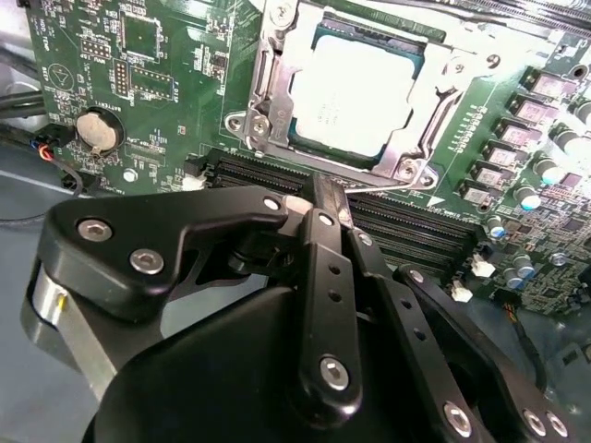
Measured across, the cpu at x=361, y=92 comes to 49 mm.
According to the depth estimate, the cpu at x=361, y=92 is 148 mm from the camera.
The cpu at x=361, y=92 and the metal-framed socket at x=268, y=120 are 43 mm apart.
